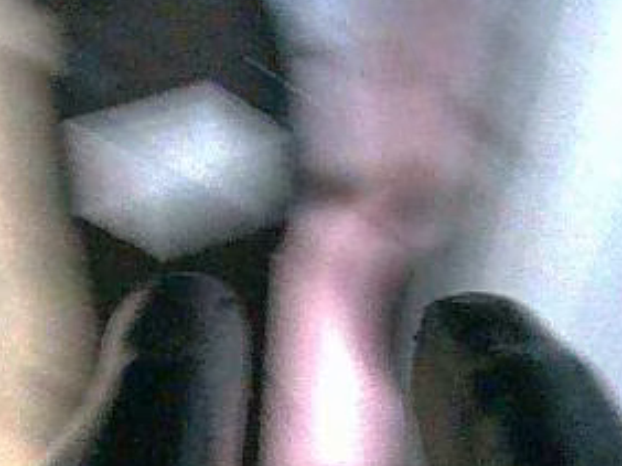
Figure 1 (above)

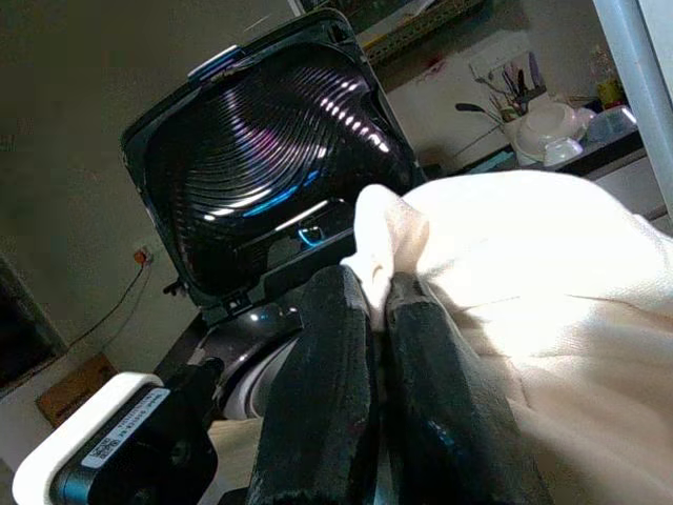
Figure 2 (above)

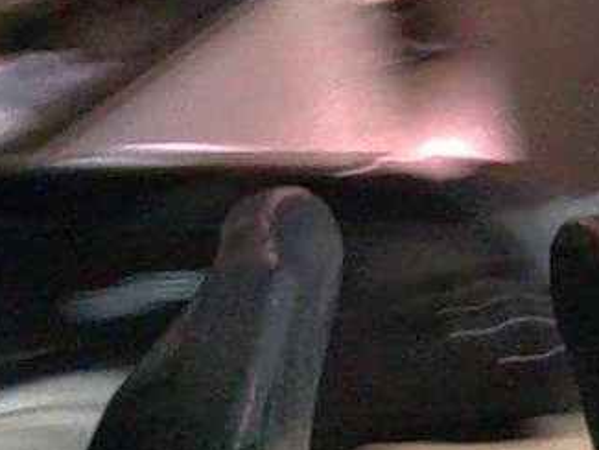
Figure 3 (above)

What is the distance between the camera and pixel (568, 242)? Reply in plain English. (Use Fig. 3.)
Looks like 95 millimeters.

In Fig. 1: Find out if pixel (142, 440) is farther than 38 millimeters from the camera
yes

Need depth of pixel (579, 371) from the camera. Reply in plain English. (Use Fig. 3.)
Approximately 94 millimeters.

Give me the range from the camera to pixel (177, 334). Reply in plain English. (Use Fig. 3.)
72 millimeters from the camera.

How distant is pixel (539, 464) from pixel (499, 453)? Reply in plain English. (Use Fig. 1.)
Roughly 7 millimeters in a straight line.

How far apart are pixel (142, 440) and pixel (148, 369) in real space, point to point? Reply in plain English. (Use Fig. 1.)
approx 9 millimeters

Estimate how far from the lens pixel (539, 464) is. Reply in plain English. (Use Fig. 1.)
That's 77 millimeters.

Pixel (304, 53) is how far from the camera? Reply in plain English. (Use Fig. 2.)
It's about 680 millimeters away.

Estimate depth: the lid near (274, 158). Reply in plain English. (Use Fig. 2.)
702 millimeters from the camera.

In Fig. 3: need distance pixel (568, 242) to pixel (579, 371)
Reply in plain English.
About 16 millimeters, straight-line.

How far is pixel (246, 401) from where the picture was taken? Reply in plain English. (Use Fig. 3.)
It's about 64 millimeters away.

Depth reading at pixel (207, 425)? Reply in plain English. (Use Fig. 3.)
The depth is 63 millimeters.

